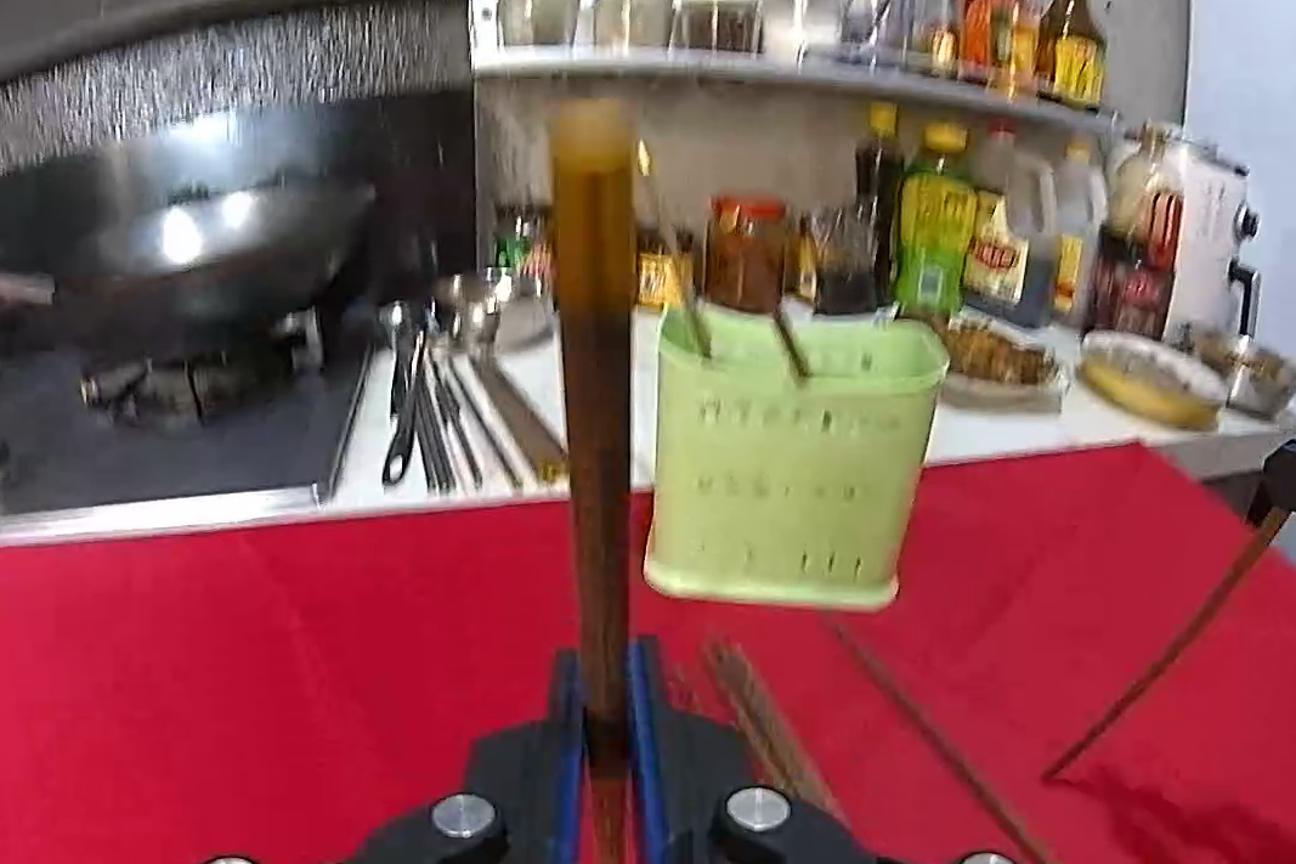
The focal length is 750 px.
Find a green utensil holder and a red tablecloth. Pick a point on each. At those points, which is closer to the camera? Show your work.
Green utensil holder: pixel (788, 472), depth: about 35.2 cm
Red tablecloth: pixel (235, 705), depth: about 31.5 cm
Depths: 31.5 < 35.2
Closer to the camera: red tablecloth
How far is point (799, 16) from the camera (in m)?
0.632
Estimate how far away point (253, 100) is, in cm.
67.0
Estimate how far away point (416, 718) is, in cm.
31.6
